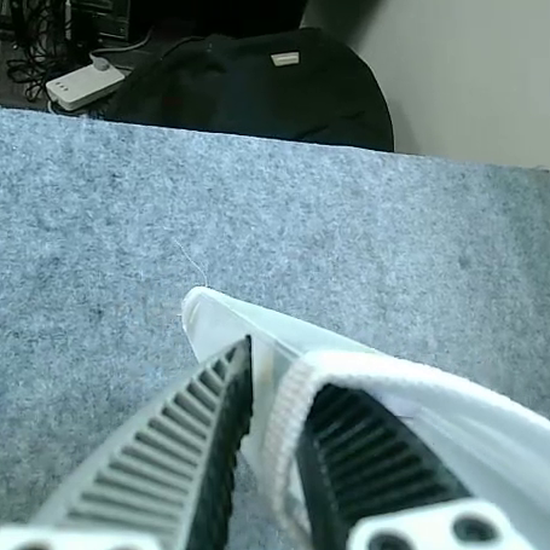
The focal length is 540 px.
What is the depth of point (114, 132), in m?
0.454
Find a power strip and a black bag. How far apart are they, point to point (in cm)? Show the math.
Power strip: pixel (85, 82), depth ≈ 145.7 cm
Black bag: pixel (258, 91), depth ≈ 89.0 cm
Difference across the image ≈ 56.8 cm
Depth difference = 145.7 - 89.0 = 56.7 cm
Straight-line distance = sqrt(difference across the image^2 + depth difference^2) = sqrt(56.8^2 + 56.7^2) = 80.3 cm
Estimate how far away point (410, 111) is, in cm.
111.3
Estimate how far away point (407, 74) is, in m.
1.123
